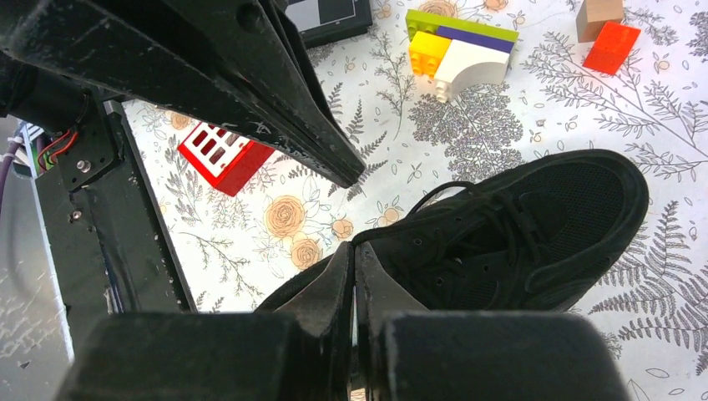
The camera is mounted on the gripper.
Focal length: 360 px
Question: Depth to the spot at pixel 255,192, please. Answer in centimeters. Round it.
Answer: It's about 35 centimeters away.

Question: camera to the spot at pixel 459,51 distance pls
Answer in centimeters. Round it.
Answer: Approximately 29 centimeters.

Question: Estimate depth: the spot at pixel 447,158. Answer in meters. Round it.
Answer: 0.31 meters or so.

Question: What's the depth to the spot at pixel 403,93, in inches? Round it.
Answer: 13 inches from the camera.

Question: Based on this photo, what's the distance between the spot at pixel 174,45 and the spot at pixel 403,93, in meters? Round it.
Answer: Around 0.25 meters, point to point.

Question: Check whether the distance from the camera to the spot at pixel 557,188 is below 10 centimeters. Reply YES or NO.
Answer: NO

